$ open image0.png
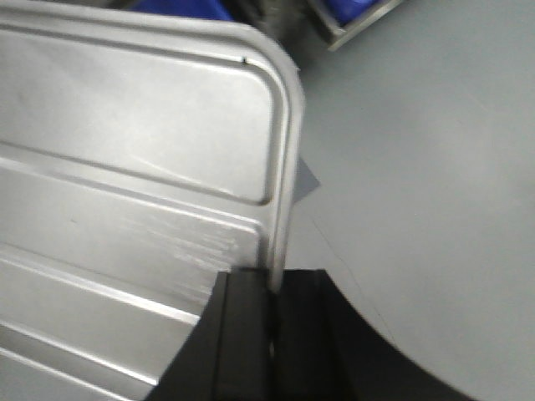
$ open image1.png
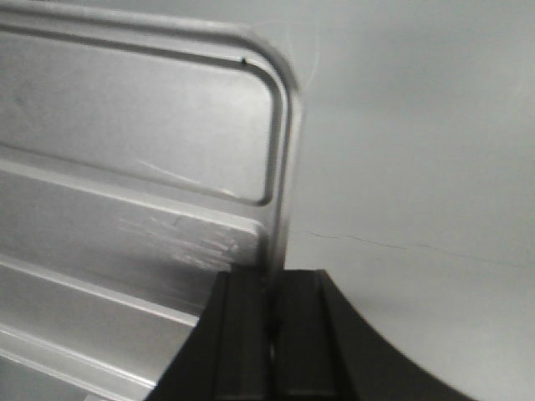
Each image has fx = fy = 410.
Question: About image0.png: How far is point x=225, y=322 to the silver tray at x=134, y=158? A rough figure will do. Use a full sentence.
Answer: Measured point to point, point x=225, y=322 and the silver tray at x=134, y=158 are 2in apart.

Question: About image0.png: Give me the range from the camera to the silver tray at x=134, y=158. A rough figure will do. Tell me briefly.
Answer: The depth of the silver tray at x=134, y=158 is 5in.

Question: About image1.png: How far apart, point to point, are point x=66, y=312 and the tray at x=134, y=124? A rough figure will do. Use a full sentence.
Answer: A string stretched from point x=66, y=312 to the tray at x=134, y=124 would measure 3in.

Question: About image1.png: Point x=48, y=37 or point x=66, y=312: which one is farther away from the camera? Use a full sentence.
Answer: Out of point x=48, y=37 and point x=66, y=312, the one further from the camera is point x=66, y=312.

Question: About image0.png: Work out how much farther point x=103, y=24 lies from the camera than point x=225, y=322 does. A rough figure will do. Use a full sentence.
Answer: The depth of point x=103, y=24 minus the depth of point x=225, y=322 comes out to 1in.

